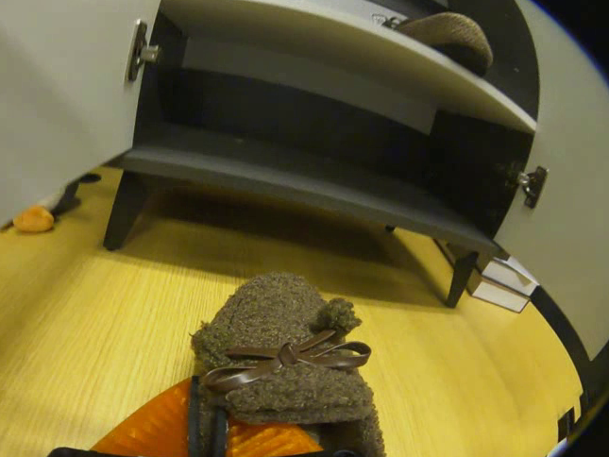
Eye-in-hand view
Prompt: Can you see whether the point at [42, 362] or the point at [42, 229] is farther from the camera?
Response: The point at [42, 229]

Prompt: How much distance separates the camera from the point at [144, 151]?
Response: 25.8 centimetres

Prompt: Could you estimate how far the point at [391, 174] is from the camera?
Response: 60.1 centimetres

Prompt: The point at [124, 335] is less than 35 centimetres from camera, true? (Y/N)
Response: Y

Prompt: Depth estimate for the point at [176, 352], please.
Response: 19.6 centimetres

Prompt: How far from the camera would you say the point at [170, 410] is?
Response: 8.8 centimetres

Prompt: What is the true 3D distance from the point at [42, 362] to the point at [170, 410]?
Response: 13.7 centimetres

